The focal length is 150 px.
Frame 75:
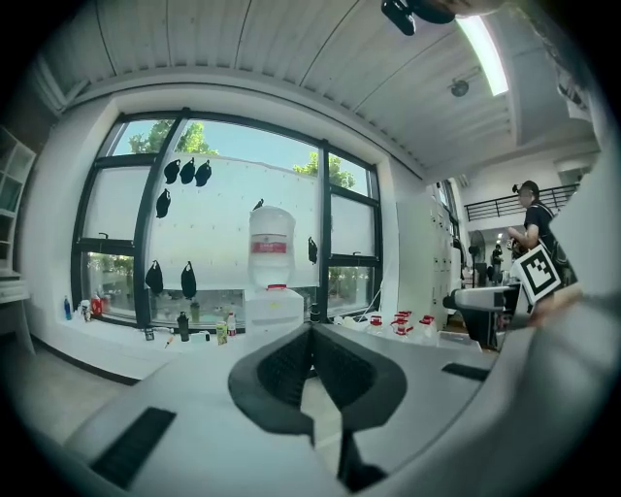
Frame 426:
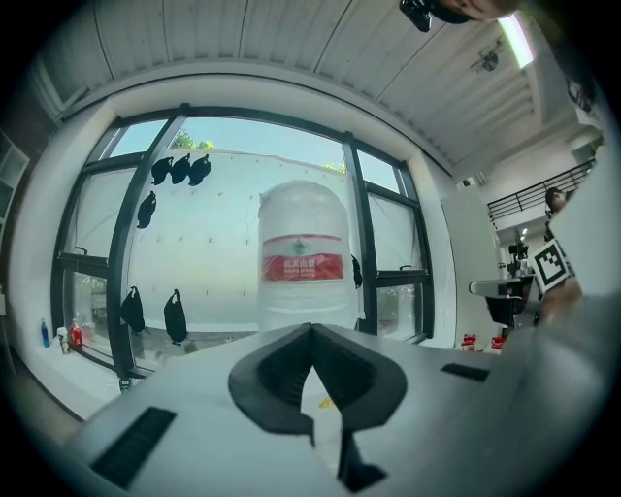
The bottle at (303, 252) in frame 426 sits 0.31 m from the camera.
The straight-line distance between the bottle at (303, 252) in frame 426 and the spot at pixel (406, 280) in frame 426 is 1.31 m.
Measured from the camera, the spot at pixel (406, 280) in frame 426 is 1.20 m away.
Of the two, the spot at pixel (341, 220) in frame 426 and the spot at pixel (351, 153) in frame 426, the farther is the spot at pixel (351, 153) in frame 426.
